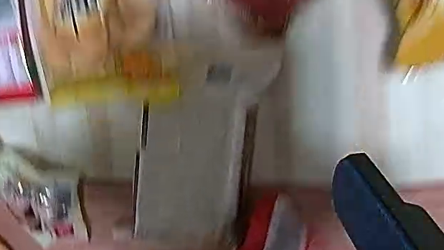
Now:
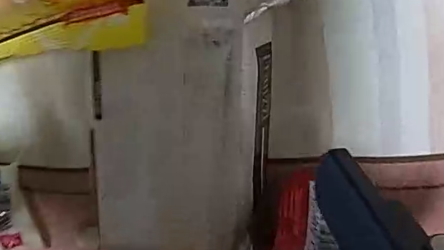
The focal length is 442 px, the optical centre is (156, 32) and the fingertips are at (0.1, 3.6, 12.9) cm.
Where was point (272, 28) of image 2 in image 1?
[258, 98]
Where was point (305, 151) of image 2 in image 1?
[273, 181]
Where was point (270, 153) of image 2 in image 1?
[250, 181]
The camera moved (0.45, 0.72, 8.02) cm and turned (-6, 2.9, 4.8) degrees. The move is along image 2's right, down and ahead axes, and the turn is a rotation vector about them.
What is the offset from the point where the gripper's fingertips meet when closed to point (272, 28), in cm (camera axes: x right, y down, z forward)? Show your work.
Match in image 1: (258, 98)
Lens distortion: small
Without the rotation = (258, 98) rotated by (6, -2.9, -4.8) degrees = (237, 43)
Shift in x = 237 − 272 = -35 px
Pixels from centre = 237 − 156 = 81 px
Depth = (focal length × move right − pixels from centre × move ahead) / shift = (442 × 0.45 − 81 × 8.02) / (-35) = (198.9 − 649.62) / (-35) = -450.72 / (-35) = 12.9 cm
Right of the camera = (x − centre x) × depth / focal length = (272 − 156) × 12.9 / 442 = 3.4 cm
Down from the camera = (y − centre y) × depth / focal length = (28 − 32) × 12.9 / 442 = -0.1 cm
Offset = (right, down, depth) − fingertips = (3.4, -0.1, 12.9) − (0.1, 3.6, 12.9) = (3.3, -3.7, 0.0) cm
Is that point where the fingertips would close? no
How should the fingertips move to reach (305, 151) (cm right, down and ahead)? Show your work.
Match in image 1: (273, 181)
Lens distortion: noticeable, but triangulation still works here
Without the rotation = (273, 181) rotated by (6, -2.9, -4.8) degrees = (256, 121)
Shift in x = 256 − 305 = -49 px
Pixels from centre = 256 − 156 = 100 px
Depth = (focal length × move right − pixels from centre × move ahead) / shift = (442 × 0.45 − 100 × 8.02) / (-49) = (198.9 − 802) / (-49) = -603.1 / (-49) = 12.3 cm
Right of the camera ≈ 4.5 cm
Down from the camera ≈ 3.5 cm
Offset = (right, down, depth) − fingertips = (4.5, 3.5, 12.3) − (0.1, 3.6, 12.9) = (4.4, -0.1, -0.6) cm
Is that point where the fingertips would close? maybe
